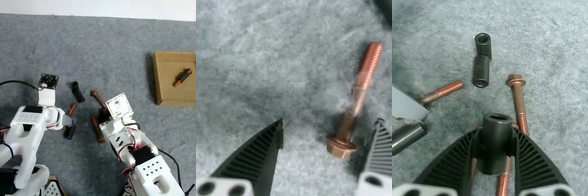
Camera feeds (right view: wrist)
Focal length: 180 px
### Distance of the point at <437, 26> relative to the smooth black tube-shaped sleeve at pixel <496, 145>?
20.0 cm

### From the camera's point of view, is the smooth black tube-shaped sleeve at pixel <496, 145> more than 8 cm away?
yes

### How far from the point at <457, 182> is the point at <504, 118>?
5.7 cm

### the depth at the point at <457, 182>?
8.2 cm

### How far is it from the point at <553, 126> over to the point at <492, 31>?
15.0 cm

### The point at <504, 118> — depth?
12.8 cm

